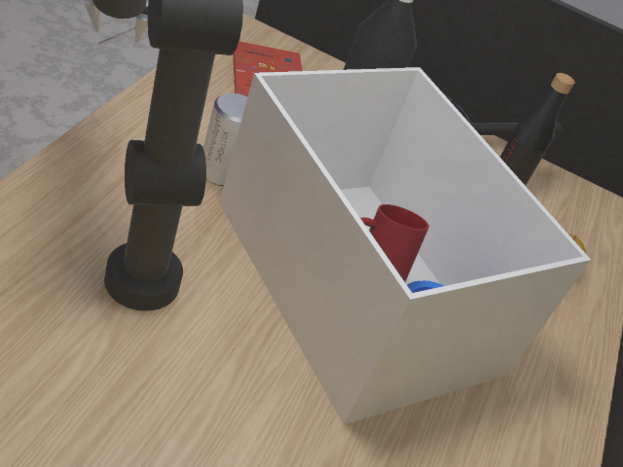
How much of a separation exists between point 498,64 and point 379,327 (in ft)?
2.95

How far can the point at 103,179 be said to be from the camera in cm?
112.4

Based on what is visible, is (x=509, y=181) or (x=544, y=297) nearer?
(x=544, y=297)

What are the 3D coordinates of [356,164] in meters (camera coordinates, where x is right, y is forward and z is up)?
(0.068, 1.222, 0.103)

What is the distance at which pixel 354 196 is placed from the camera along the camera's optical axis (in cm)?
124.7

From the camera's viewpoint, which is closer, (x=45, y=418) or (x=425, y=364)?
(x=45, y=418)

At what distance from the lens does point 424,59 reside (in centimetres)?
163.6

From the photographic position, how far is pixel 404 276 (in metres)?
1.01

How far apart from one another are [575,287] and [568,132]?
0.47 m

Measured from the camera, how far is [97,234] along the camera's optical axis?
1.05 m

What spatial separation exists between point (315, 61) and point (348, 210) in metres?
0.71

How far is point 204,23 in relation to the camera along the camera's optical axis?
2.442 ft

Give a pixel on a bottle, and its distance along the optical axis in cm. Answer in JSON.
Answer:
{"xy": [536, 130], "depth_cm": 125.5}

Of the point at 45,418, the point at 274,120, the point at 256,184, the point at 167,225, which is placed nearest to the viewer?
the point at 45,418

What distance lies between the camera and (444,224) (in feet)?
3.71

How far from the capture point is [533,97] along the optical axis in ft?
5.21

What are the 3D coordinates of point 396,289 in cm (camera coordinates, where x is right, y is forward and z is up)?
(8.5, 81.1, -5.6)

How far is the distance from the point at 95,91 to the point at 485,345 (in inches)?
66.65
